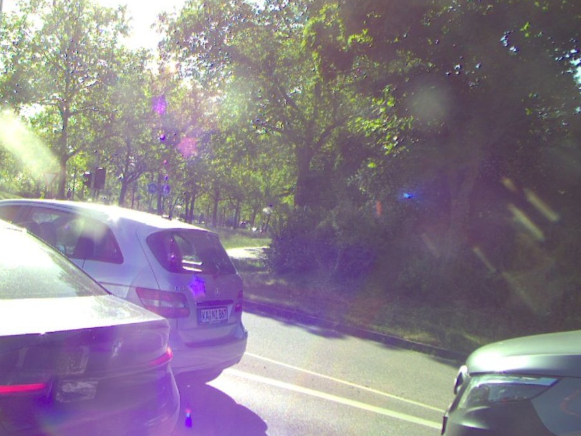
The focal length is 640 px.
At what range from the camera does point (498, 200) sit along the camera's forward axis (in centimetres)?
1815

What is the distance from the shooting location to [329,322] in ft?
41.3

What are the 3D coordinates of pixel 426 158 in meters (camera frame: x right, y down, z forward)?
(2.57, -1.11, 13.28)

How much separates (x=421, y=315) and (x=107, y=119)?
23011 mm

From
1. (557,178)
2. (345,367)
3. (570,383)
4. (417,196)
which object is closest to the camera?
(570,383)

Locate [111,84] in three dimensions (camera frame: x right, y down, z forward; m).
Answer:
(-9.29, -6.70, 32.42)

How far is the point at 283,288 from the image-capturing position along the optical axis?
16.1 meters

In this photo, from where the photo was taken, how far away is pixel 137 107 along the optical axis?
34.3 metres

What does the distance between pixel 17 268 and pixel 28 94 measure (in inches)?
1247

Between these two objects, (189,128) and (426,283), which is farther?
(189,128)

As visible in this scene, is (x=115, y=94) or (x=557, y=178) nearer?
(x=557, y=178)

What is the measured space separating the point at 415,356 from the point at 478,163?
4.72m

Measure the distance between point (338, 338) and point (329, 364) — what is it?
279 cm

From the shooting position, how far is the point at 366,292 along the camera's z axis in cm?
1537

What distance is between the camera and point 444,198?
17.3 metres

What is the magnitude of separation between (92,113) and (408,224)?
82.1 ft

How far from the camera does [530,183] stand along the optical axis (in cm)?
1733

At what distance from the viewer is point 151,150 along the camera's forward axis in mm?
34096

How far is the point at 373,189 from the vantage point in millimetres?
18539

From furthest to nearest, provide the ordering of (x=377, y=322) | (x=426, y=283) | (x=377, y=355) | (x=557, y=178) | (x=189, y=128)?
(x=189, y=128)
(x=557, y=178)
(x=426, y=283)
(x=377, y=322)
(x=377, y=355)

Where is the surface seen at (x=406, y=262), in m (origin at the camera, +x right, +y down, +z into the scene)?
(2.70, 1.02, 16.10)

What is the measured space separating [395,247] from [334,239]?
1463mm

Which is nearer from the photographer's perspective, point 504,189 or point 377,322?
point 377,322
